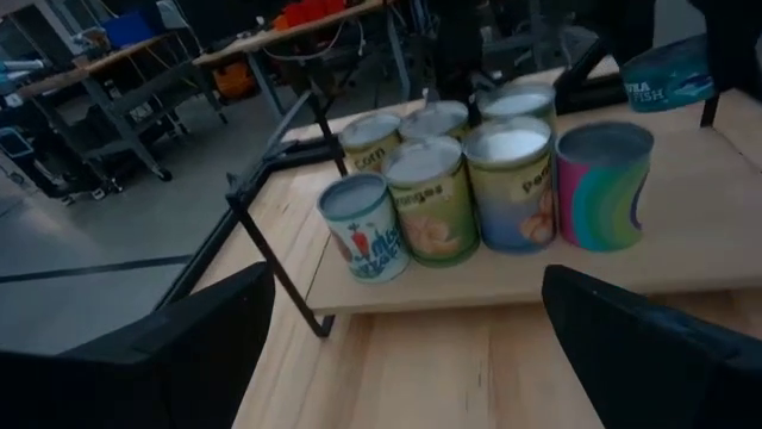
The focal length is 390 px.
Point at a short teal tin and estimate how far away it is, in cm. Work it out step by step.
Location: (664, 75)
Edge pixels: (661, 46), (677, 106)
Size in the image = √((677 − 661)² + (106 − 46)²) = 62 px
True size ≈ 4.5 cm
Distance = focal length × true size / size in the image = 390 × 4.5 / 62 = 28.3 cm
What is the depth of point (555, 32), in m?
2.625
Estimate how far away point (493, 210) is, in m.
0.315
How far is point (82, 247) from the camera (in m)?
2.822
